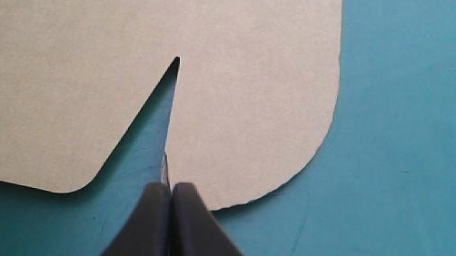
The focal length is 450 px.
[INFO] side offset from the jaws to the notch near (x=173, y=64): Right by 0.4 cm.
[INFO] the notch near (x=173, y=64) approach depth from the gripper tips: 17.0 cm.
